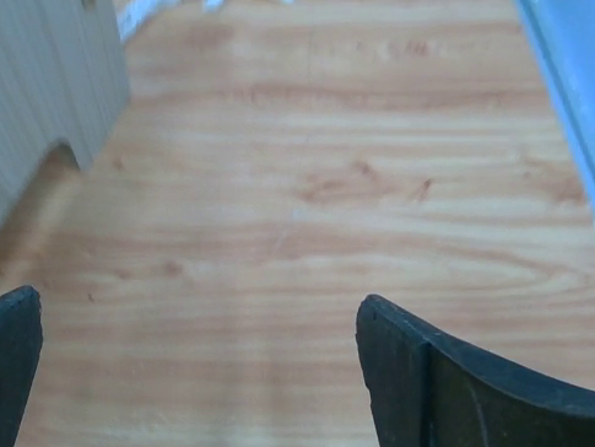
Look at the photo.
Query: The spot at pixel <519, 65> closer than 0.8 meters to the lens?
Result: yes
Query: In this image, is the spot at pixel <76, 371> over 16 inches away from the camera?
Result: no
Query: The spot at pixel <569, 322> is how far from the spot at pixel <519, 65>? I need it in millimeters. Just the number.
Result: 199
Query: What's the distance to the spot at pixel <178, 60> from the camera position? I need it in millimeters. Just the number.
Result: 382
